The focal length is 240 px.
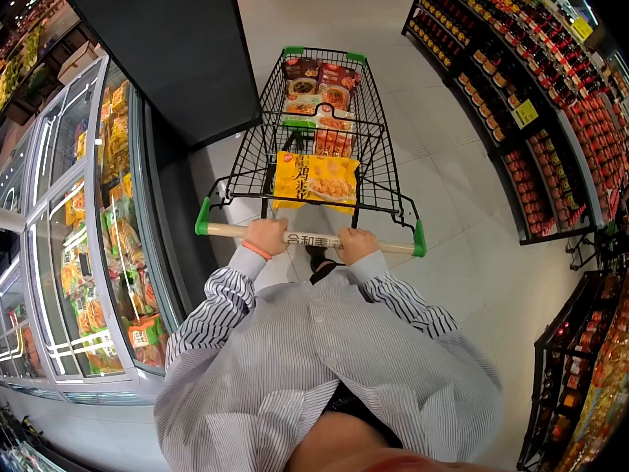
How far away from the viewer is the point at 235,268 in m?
0.45

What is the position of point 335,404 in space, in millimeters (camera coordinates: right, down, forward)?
(20, 141, 166)

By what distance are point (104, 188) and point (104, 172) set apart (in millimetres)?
112

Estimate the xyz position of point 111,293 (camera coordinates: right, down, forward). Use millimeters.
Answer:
(-594, 174, 512)

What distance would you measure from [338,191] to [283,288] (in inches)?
13.15

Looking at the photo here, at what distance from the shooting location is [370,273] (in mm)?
478

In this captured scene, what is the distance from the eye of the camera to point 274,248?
0.49 meters

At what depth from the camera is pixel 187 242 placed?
127.8cm

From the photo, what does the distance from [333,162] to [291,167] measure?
132 millimetres

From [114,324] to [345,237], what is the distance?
0.67 meters

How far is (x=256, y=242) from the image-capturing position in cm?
48.0

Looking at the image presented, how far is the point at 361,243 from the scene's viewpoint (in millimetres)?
479

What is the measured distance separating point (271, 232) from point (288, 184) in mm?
255

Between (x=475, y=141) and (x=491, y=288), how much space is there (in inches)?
47.32

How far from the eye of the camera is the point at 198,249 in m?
1.31

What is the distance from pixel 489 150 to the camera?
157.3cm

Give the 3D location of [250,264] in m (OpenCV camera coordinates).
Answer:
(-0.123, 0.055, 0.454)

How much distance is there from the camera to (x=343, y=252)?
1.664ft
